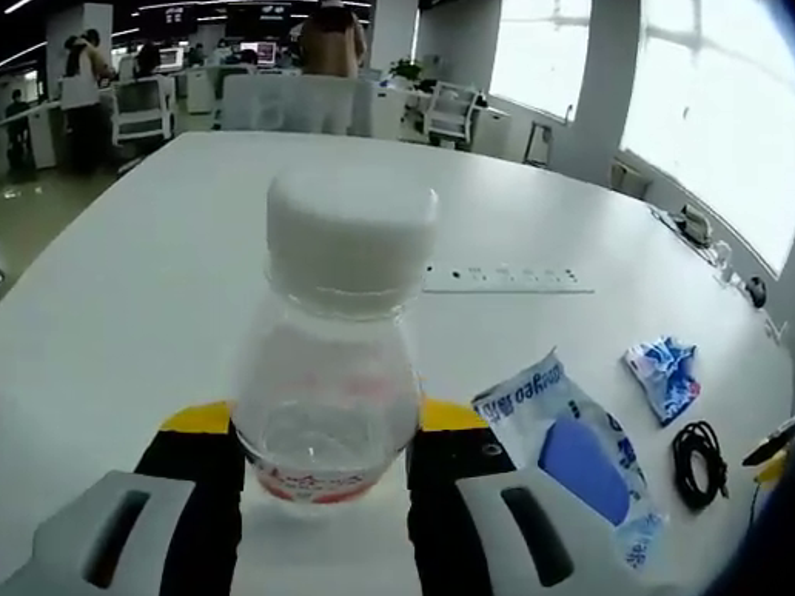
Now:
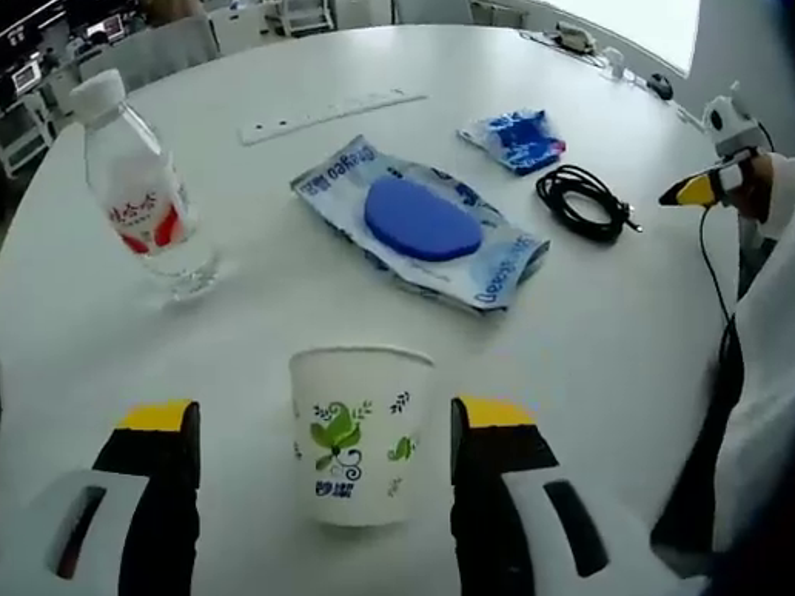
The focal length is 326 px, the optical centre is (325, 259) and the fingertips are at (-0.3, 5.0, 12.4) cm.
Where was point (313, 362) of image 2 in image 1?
out of view
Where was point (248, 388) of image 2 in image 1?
out of view
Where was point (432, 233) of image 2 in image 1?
[592, 499]
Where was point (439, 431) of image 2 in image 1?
out of view
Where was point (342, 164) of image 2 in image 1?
[533, 384]
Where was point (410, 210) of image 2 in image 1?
[581, 466]
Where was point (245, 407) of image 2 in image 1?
out of view
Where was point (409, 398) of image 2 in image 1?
out of view
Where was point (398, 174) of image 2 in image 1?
[576, 412]
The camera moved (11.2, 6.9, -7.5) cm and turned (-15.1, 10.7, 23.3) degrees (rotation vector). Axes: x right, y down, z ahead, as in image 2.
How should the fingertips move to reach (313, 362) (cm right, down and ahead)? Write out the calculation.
Same point in image 1: out of view, so can't triangulate
Depth by eye ≈ 14.0 cm
Right of the camera ≈ -0.5 cm
Down from the camera ≈ 4.6 cm
Offset = (right, down, depth) - fingertips = (-0.5, 4.6, 14.0) - (-0.3, 5.0, 12.4) = (-0.2, -0.4, 1.6) cm
Between the fingers? no
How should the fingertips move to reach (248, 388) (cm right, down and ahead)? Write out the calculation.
Same point in image 1: out of view, so can't triangulate
Depth by eye ≈ 19.4 cm
Right of the camera ≈ -5.0 cm
Down from the camera ≈ 8.3 cm
Offset = (right, down, depth) - fingertips = (-5.0, 8.3, 19.4) - (-0.3, 5.0, 12.4) = (-4.7, 3.3, 7.0) cm
Between the fingers? no
